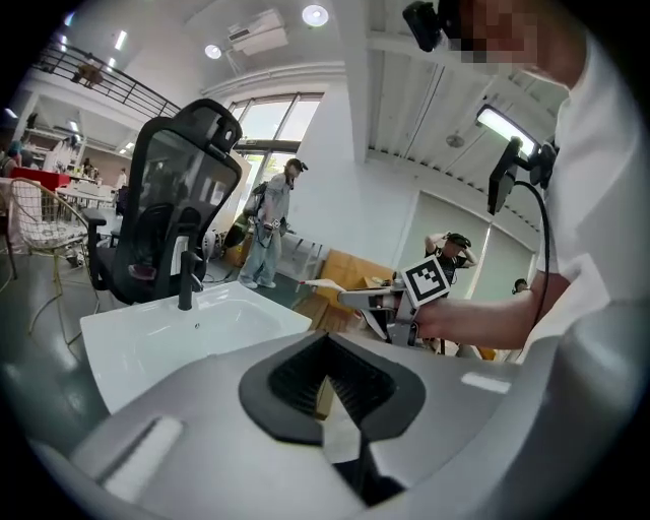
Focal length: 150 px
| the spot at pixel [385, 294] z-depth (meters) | 0.25 |
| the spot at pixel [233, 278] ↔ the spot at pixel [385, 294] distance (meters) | 2.06 |
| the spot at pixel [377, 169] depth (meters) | 2.43 |
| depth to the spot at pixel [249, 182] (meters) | 3.32 |
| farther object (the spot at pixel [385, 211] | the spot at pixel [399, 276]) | spot at pixel [385, 211] |
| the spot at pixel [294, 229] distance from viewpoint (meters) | 2.76 |
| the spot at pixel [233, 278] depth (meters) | 1.84 |
